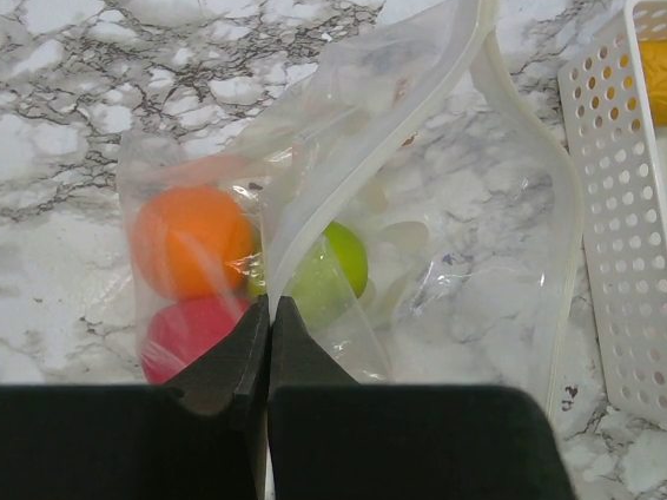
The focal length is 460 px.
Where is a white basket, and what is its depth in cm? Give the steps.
Location: (620, 164)
Endpoints: (613, 19), (613, 403)
Span in pixels = 403 − 19 = 384 px
Real span ≈ 27.1 cm
Distance from the camera = focal length × real span / span in pixels = 460 × 27.1 / 384 = 32.5 cm
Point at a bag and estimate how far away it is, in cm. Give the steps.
Location: (440, 274)
Endpoints: (122, 155), (582, 200)
Span in pixels = √((582 − 122)² + (200 − 155)²) = 462 px
Real span ≈ 35.3 cm
Distance from the camera = focal length × real span / span in pixels = 460 × 35.3 / 462 = 35.1 cm
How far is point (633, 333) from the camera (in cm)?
31.3
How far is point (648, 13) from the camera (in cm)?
30.9
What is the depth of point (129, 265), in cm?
32.6
